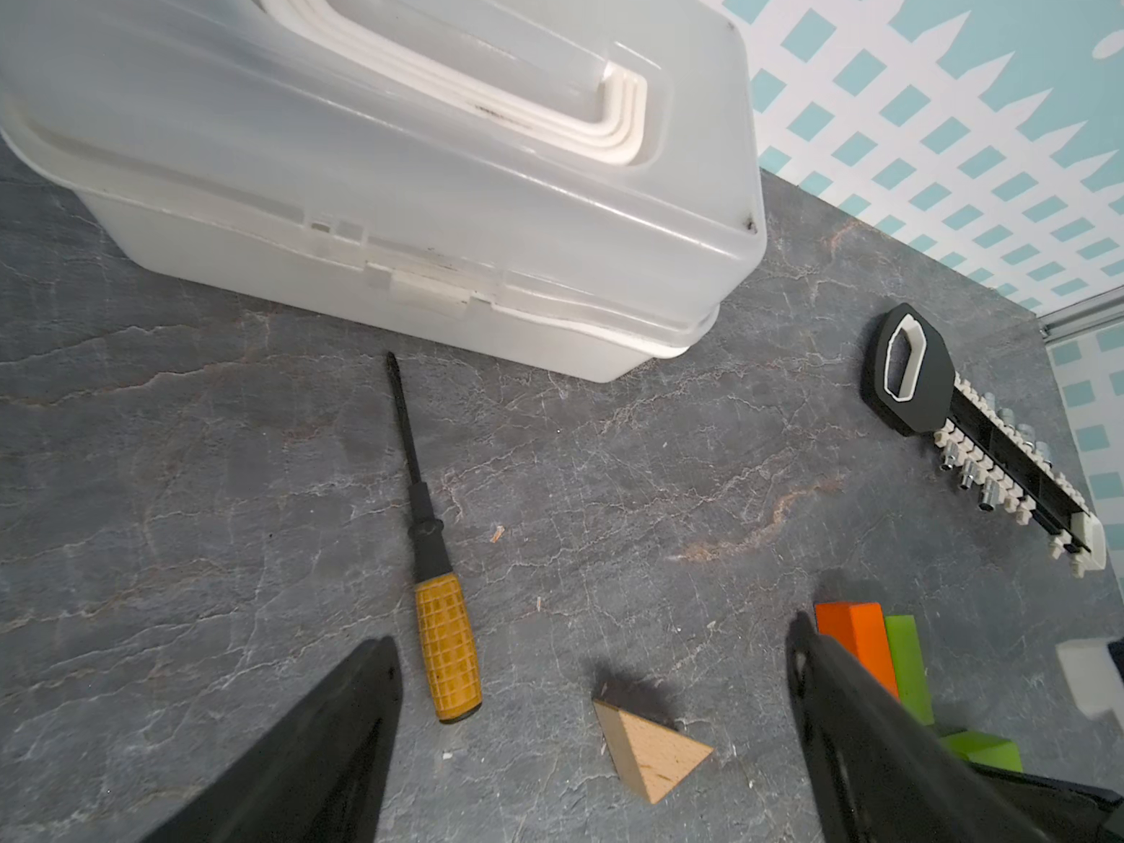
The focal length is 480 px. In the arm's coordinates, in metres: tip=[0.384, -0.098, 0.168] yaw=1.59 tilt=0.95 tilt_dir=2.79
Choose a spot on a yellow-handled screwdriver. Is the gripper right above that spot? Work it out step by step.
Yellow-handled screwdriver: at (449, 652)
Going straight down, the gripper lands at: (446, 640)
Offset right in the picture ≈ 0.002 m
Offset up in the picture ≈ -0.004 m
Picture right, in the arm's axes = (cos(yaw), sin(yaw)) = (cos(1.59), sin(1.59)) = (-0.019, 1.000)
Picture up, in the arm's axes = (-sin(yaw), cos(yaw)) = (-1.000, -0.019)
Move = offset right * picture right + offset up * picture up = 0.002 * (-0.019, 1.000) + (-0.004) * (-1.000, -0.019) = (0.004, 0.002) m
New position = tip + move = (0.384, -0.098) + (0.004, 0.002) = (0.388, -0.096) m
Length of the move = sqrt(0.004^2 + 0.002^2) = 0.004 m
Lined up (within 0.02 m)? 0.004 < 0.02, so yes
